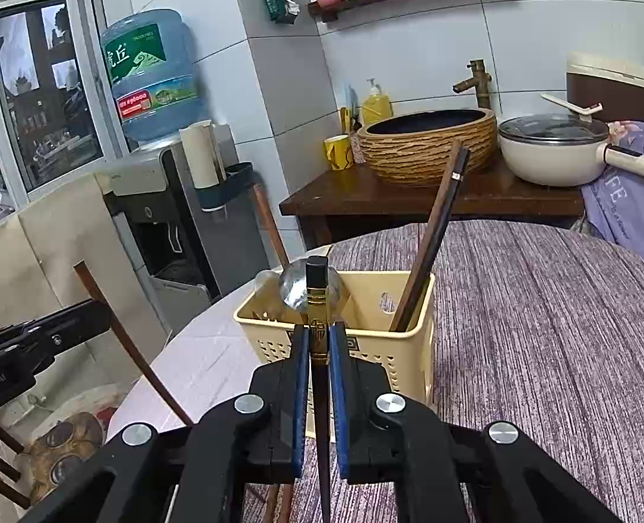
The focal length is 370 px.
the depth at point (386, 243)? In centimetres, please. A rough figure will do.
About 63 cm from the camera.
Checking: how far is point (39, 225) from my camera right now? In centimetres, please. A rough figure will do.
Looks like 83 cm.
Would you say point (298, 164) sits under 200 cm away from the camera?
Yes
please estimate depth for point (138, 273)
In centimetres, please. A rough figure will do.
Estimated at 115 cm.
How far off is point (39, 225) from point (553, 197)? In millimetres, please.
I get 1333 mm.
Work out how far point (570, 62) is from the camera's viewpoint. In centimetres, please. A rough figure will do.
Somewhere near 69 cm.
